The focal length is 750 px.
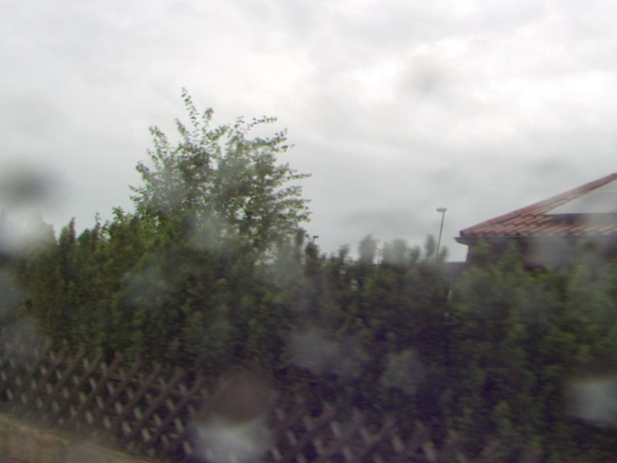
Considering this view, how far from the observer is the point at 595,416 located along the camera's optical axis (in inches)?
141

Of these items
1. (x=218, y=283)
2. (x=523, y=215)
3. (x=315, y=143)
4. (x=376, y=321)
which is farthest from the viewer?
(x=523, y=215)

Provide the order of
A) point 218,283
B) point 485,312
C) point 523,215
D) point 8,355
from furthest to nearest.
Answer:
point 523,215 → point 8,355 → point 218,283 → point 485,312

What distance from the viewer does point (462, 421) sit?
388 cm

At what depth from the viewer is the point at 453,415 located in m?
3.94

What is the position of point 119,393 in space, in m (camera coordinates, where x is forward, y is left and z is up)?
(4.98, 1.23, -1.02)

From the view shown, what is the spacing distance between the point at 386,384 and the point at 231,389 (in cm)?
97

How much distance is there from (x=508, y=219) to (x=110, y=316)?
5.98 meters

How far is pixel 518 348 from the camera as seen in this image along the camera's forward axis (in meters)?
3.65

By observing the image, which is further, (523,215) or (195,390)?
(523,215)

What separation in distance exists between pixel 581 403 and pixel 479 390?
514mm

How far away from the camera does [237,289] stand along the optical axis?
5025 mm

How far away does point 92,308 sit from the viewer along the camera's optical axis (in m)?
5.83

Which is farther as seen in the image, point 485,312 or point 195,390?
point 195,390

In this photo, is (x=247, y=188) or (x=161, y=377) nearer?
(x=161, y=377)

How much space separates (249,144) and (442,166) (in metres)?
6.05

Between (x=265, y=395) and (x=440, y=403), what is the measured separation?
3.89 ft

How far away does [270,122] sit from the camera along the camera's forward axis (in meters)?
10.1

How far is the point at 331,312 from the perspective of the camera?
4428mm

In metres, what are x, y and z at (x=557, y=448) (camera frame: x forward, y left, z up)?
(3.66, -1.26, -1.05)

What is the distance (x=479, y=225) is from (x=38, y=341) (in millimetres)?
5722

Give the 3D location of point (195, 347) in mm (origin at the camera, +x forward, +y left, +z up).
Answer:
(4937, 726, -729)

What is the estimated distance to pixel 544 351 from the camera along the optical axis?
3755mm
